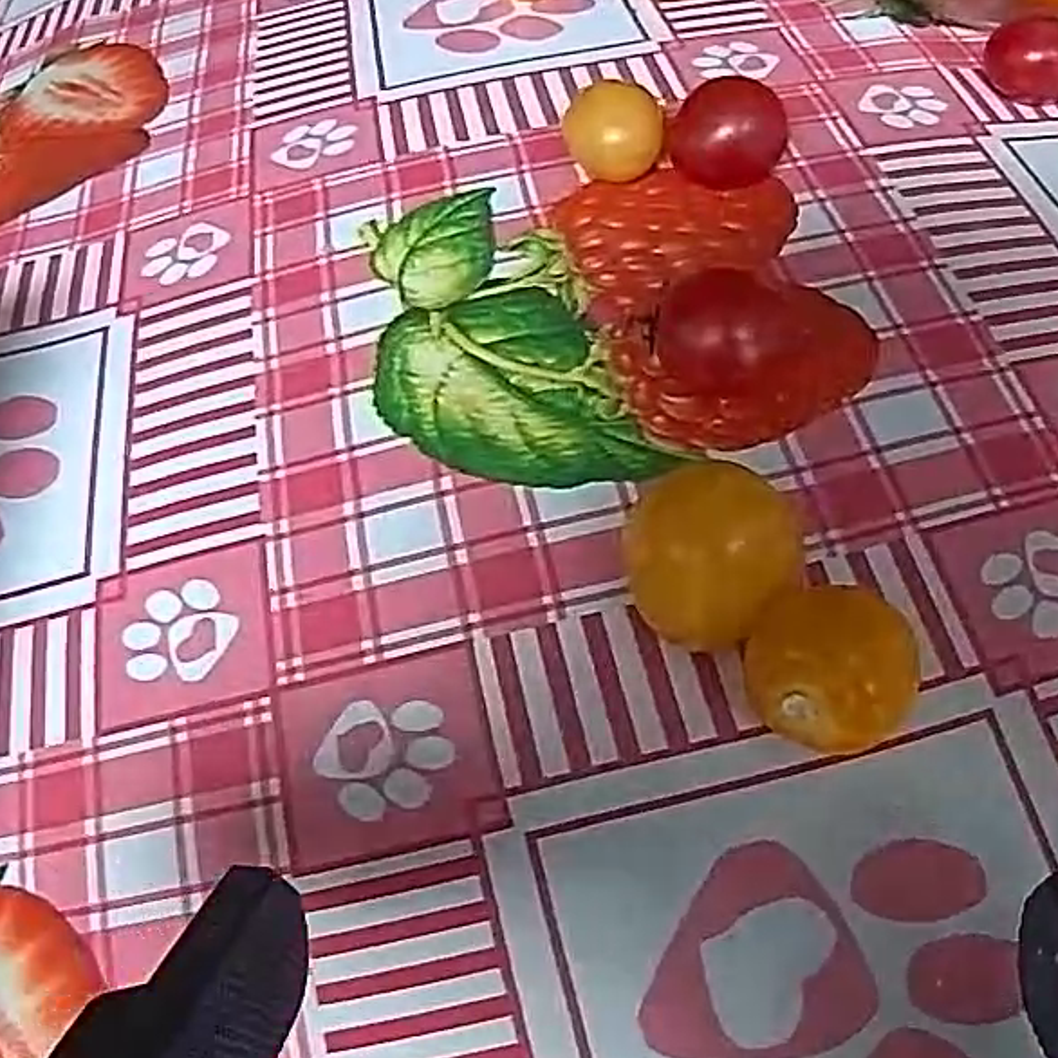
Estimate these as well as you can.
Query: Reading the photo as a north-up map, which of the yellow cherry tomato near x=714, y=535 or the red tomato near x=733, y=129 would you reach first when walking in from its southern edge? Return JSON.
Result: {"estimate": "the yellow cherry tomato"}
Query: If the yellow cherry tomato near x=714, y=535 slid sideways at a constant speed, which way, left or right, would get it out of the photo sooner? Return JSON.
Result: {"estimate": "right"}
